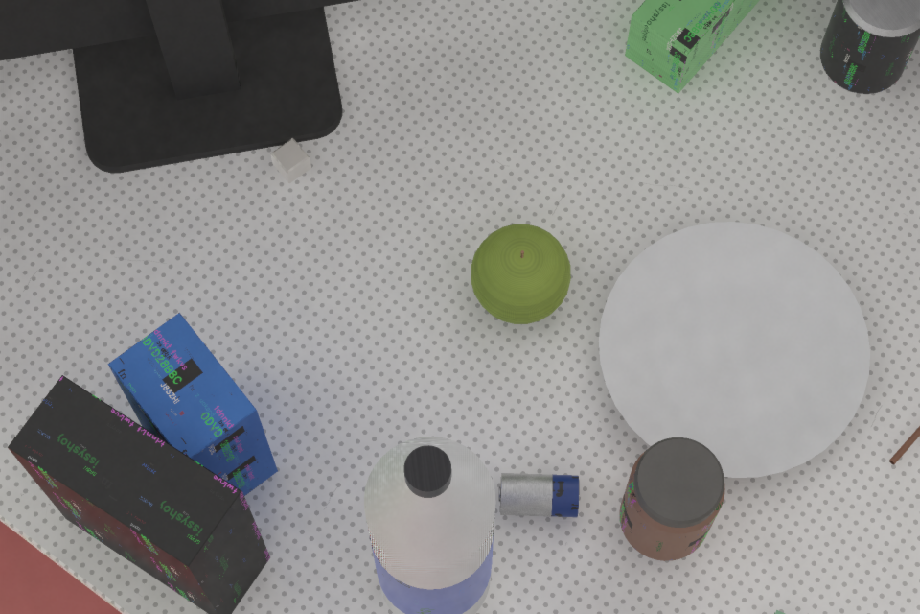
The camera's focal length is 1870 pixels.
Q: Give me the depth of the box near <195, 404>. I need it in cm. Roughly is fine. Don't use digits.
A: One hundred thirty-four centimetres.
Q: What's the camera depth reading for the block near <290, 160>? I need it in cm. Roughly is fine. Don't use digits.
A: One hundred fifty-six centimetres.
Q: What distance is the surface at <673, 408> from the camera at? I need it in cm. Roughly is fine. Don't use digits.
A: One hundred fifty-one centimetres.
Q: depth of the battery near <539, 495>
I need it in cm. Roughly is fine. Don't use digits.
A: One hundred forty-five centimetres.
Q: Can you tell how far the plate near <735, 346> is from the camera? I need it in cm. Roughly is fine. Don't use digits.
A: One hundred fifty-three centimetres.
Q: What distance is there between the battery near <539, 495> and the box near <195, 404>? I need it in cm. Roughly is fine. Don't use digits.
A: Twenty-nine centimetres.
